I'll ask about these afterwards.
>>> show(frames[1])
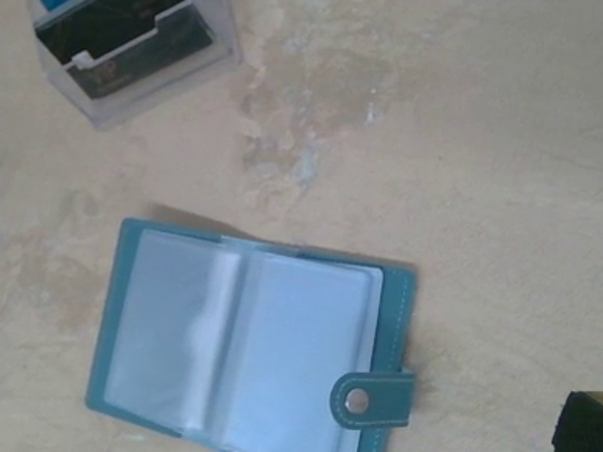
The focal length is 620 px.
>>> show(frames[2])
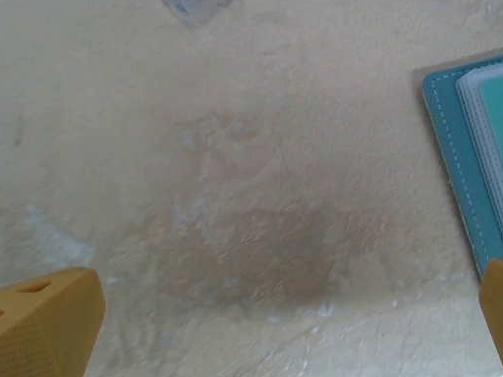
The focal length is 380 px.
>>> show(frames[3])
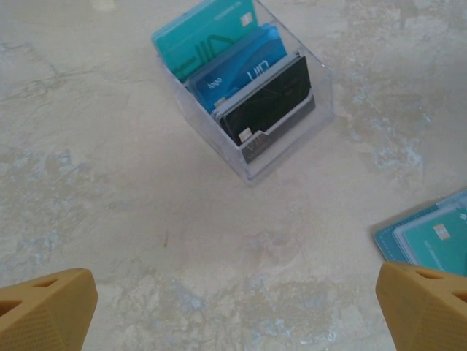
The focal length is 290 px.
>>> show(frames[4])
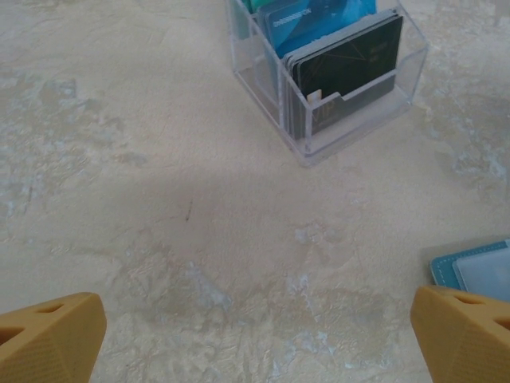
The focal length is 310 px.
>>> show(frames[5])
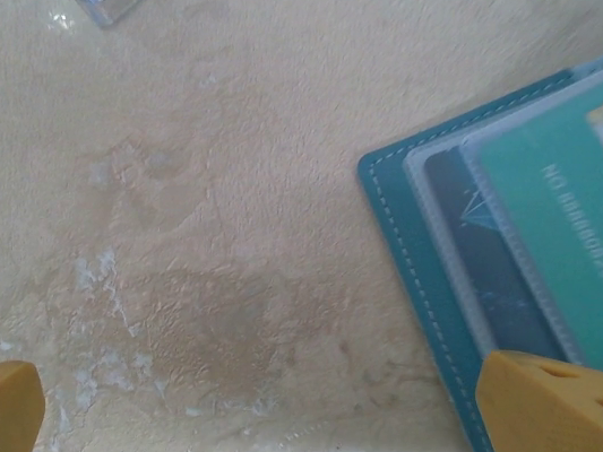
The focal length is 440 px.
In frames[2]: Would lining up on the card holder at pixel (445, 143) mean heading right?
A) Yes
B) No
A
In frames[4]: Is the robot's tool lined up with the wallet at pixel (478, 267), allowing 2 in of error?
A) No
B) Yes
A
